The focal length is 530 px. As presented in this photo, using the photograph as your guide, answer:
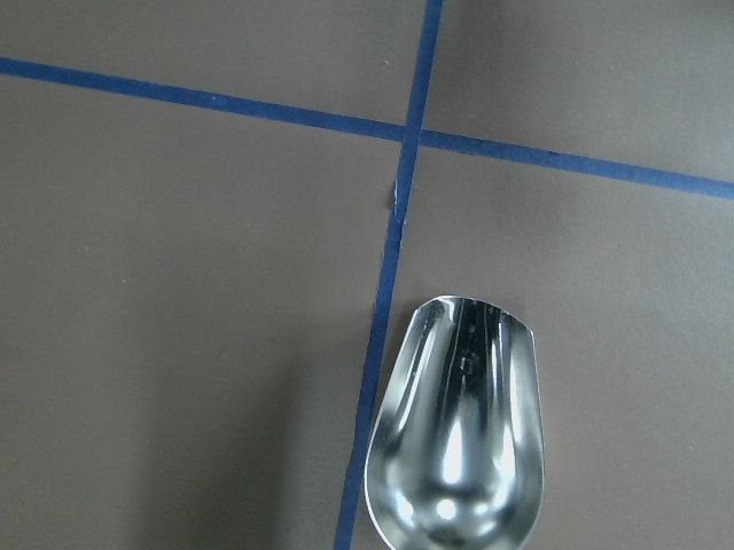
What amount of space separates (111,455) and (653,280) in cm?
35.0

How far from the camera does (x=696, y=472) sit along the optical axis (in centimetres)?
32.8

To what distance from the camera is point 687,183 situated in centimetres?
33.0

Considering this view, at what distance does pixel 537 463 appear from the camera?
11.70 inches

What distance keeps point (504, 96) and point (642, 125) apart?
0.089m

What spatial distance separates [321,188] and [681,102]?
0.760 feet

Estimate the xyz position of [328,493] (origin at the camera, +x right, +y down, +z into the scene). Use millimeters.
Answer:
(-24, 135, 324)

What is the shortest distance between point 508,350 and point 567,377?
0.161 ft

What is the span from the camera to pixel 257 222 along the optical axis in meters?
0.326

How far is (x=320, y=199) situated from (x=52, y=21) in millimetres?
199

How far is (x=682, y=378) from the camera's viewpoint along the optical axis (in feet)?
1.080

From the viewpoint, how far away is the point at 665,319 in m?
0.329

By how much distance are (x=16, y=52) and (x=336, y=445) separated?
0.312 m

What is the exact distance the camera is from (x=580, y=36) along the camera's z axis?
33.0 centimetres

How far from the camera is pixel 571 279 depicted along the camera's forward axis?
32.8cm

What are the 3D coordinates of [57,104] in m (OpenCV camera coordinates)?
(-0.191, -0.103, 0.324)

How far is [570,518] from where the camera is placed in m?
0.327

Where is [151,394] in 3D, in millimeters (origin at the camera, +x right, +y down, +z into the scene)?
(-132, 74, 323)
